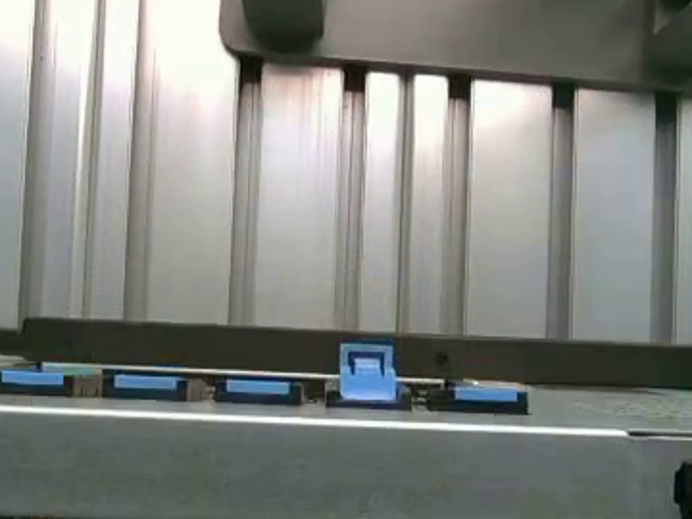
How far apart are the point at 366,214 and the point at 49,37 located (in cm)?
13.9

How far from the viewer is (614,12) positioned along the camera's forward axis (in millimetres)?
294

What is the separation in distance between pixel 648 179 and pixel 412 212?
0.091m

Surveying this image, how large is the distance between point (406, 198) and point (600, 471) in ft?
0.607

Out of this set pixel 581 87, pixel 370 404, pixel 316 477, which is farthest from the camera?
pixel 581 87

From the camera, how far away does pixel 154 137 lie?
29.0 centimetres

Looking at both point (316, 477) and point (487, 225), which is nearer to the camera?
point (316, 477)

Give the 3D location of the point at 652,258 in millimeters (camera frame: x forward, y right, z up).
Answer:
(286, 115, 0)

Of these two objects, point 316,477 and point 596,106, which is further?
point 596,106

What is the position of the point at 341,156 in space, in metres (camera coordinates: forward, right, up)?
(0.291, -0.002, 0.039)

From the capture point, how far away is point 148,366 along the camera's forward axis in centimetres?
26.4

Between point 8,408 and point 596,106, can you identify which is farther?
point 596,106

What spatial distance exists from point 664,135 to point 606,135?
23mm

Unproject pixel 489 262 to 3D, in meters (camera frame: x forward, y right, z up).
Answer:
(0.285, 0.054, -0.001)

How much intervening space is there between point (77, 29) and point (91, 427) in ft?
0.732

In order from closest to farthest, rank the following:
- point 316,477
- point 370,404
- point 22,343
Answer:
point 316,477
point 370,404
point 22,343

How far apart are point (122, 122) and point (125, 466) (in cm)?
20.4

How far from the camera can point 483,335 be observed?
0.918ft

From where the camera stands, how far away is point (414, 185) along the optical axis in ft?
0.950

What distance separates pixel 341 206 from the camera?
288 mm

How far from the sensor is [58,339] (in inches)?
10.65

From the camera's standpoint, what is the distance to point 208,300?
0.925ft

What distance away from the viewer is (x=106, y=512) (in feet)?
0.363
